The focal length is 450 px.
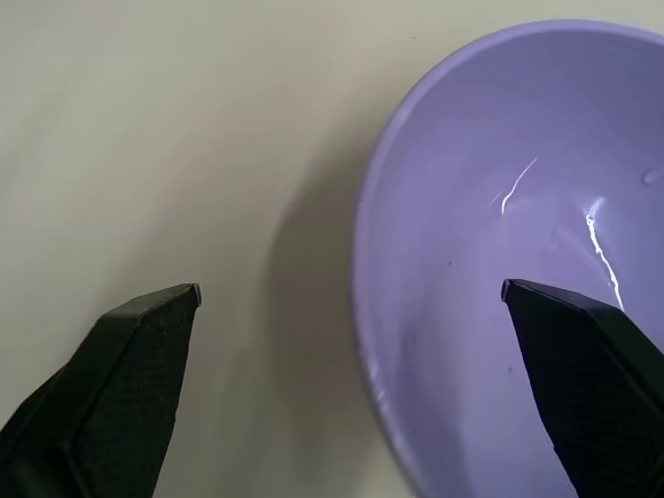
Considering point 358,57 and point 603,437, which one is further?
point 358,57

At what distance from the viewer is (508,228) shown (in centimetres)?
14.3

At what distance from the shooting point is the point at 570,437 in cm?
7.5

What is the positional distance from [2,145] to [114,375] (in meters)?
0.109

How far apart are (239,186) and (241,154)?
1.1cm

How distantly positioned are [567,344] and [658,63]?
8.7cm

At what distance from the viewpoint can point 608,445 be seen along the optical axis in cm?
6.6

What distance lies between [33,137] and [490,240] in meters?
0.142

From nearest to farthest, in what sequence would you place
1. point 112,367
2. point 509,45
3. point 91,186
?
point 112,367, point 509,45, point 91,186

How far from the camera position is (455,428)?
0.116 metres

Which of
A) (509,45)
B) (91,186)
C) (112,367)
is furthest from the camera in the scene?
(91,186)

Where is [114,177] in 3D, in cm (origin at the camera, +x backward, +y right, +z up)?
(-13.5, -6.5, 2.1)

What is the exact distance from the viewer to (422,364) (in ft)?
0.397

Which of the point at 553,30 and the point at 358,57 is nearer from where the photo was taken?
the point at 553,30

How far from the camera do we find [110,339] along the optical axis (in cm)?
6.8

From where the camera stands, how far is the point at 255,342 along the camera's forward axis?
0.124 metres

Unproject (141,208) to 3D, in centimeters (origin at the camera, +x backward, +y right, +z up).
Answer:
(-13.3, -5.6, 1.2)

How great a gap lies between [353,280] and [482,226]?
2.81 inches

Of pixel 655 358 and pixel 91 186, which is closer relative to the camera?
pixel 655 358

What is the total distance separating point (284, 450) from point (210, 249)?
0.059 m

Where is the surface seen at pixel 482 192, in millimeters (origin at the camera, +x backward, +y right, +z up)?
(-138, 46, 17)

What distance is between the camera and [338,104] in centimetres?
15.4

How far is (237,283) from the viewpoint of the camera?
0.427ft
